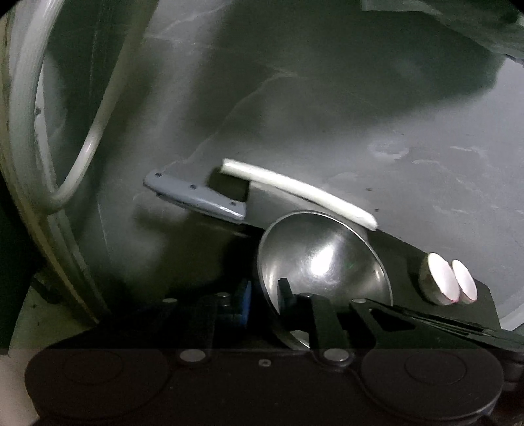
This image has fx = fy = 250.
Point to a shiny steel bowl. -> (323, 259)
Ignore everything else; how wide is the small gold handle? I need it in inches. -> no small gold handle in this image
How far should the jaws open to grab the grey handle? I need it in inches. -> 1.0 inches
